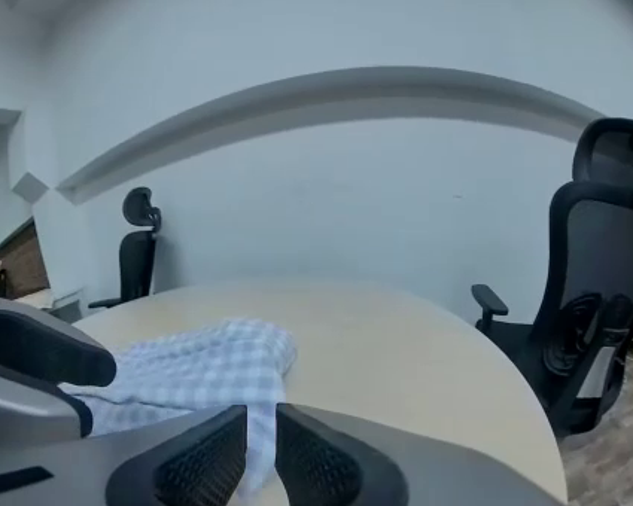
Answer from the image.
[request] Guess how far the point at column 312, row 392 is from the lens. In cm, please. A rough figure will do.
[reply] ~22 cm
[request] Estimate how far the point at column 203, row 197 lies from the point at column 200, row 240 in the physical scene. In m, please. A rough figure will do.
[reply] ~0.22 m
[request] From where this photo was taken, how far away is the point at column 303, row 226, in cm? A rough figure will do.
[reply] ~102 cm
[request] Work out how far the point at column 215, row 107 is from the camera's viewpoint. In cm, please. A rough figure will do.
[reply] ~88 cm
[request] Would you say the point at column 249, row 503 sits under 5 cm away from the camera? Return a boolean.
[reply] false
